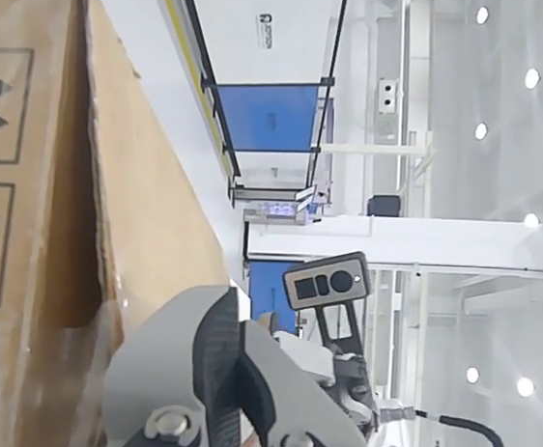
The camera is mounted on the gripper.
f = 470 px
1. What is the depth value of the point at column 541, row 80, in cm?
Roughly 563.5 centimeters.
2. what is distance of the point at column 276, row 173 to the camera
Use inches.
Roughly 237.5 inches.
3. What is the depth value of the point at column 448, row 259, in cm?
Roughly 519.0 centimeters.
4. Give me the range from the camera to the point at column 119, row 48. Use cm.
Roughly 15.1 centimeters.
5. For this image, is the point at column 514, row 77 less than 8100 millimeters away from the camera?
Yes.
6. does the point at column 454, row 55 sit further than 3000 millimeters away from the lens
Yes.
